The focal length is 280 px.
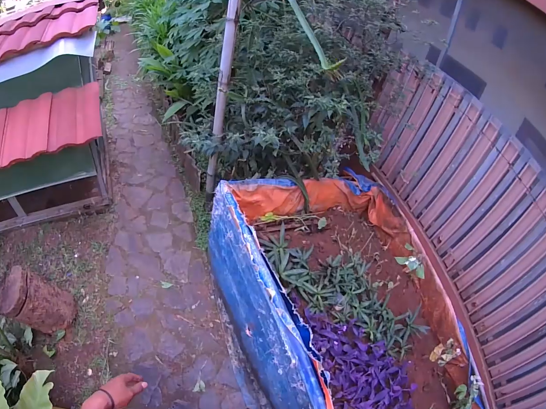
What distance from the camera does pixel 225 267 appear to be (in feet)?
5.149

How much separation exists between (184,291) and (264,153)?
102.8 cm

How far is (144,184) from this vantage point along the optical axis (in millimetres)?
2273

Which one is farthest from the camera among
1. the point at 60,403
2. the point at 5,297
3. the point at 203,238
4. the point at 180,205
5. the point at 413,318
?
the point at 180,205

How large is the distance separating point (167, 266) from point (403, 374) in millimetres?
1677

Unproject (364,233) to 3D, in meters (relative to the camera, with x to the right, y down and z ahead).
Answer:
(0.752, 0.218, 2.151)

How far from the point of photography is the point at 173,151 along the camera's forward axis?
8.907ft

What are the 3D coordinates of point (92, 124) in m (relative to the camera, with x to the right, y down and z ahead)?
(-0.854, -0.423, 1.099)

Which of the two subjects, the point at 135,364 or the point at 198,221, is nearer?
the point at 135,364

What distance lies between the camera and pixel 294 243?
1754 mm

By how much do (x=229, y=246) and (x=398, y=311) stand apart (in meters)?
1.298

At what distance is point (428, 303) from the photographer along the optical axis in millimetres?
1793

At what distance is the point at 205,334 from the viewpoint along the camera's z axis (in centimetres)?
149.2

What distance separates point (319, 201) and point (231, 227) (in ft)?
2.592

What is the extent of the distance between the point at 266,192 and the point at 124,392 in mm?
1362

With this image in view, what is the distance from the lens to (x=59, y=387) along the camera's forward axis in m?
0.940

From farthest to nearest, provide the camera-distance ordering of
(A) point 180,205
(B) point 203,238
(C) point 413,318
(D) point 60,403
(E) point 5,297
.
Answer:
(A) point 180,205 → (B) point 203,238 → (C) point 413,318 → (D) point 60,403 → (E) point 5,297

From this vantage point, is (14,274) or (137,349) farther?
(137,349)

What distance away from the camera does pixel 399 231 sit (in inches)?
80.88

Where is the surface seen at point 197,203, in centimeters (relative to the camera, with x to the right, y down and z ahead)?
(-59.1, -0.8, 212.1)

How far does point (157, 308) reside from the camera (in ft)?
4.917

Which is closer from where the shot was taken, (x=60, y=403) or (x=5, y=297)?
(x=5, y=297)

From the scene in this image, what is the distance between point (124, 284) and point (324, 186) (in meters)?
1.490
